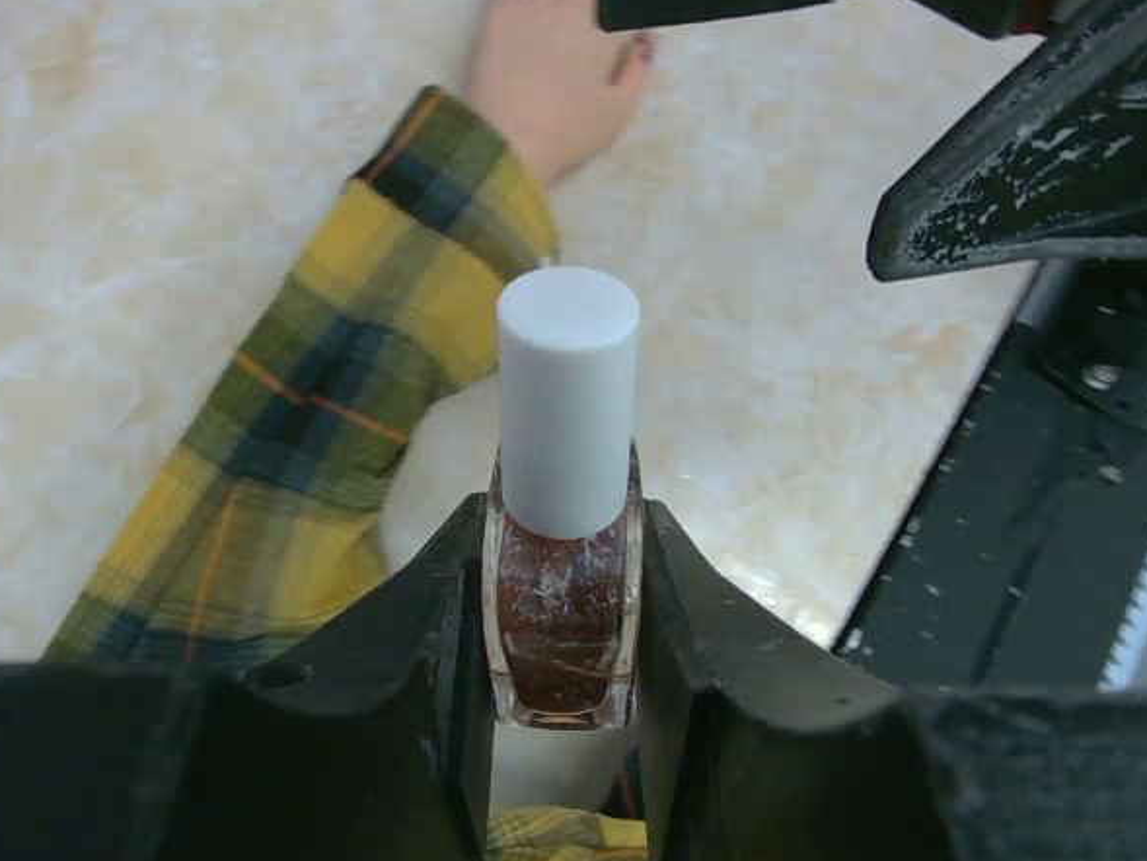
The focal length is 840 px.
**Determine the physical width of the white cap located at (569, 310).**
0.6in

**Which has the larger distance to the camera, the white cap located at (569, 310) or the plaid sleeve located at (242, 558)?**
the plaid sleeve

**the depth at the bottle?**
4.0in

